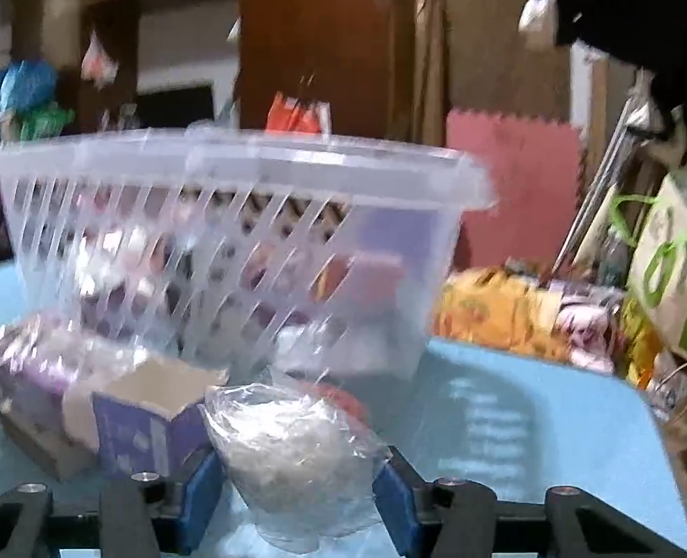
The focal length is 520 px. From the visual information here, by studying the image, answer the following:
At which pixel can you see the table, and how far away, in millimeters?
[528,425], 263 millimeters

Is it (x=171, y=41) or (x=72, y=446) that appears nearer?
(x=72, y=446)

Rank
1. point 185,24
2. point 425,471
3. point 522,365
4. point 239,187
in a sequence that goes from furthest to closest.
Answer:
point 185,24
point 522,365
point 425,471
point 239,187

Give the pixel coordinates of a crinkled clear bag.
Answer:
(298, 460)

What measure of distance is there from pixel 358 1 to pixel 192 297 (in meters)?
2.400

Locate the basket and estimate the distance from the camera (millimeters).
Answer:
(235, 244), 219 millimeters

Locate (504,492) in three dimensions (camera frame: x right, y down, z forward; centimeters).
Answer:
(7.3, 9.2, 20.9)

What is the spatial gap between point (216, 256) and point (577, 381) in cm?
24.3

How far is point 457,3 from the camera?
2.541 meters

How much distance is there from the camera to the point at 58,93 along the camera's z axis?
2.901m

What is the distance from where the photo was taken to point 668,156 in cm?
114.6

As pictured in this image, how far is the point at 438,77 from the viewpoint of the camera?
2.582m

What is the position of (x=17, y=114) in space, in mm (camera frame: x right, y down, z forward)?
(-1966, -1078, 2641)

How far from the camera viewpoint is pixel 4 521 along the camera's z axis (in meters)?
0.069

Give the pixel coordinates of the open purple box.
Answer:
(144, 418)

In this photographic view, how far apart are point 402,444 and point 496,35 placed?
280.3 cm

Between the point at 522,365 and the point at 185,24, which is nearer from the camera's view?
the point at 522,365

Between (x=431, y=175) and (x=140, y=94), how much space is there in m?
3.394

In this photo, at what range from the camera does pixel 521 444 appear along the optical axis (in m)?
0.246

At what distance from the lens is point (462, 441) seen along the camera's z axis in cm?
24.5

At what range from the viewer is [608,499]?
0.673ft
